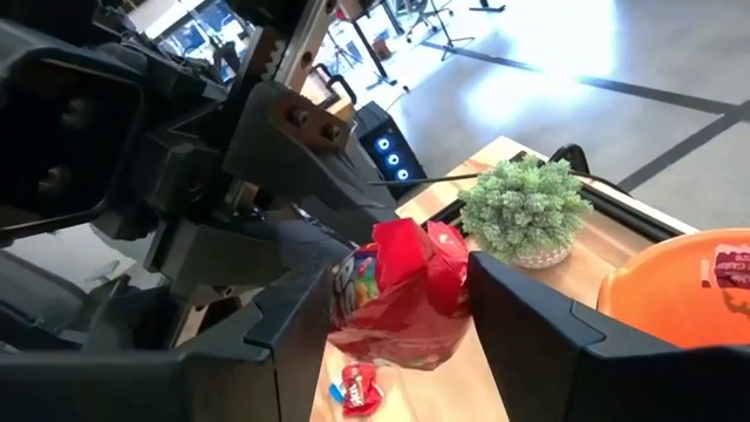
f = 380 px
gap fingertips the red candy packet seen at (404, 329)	18 mm
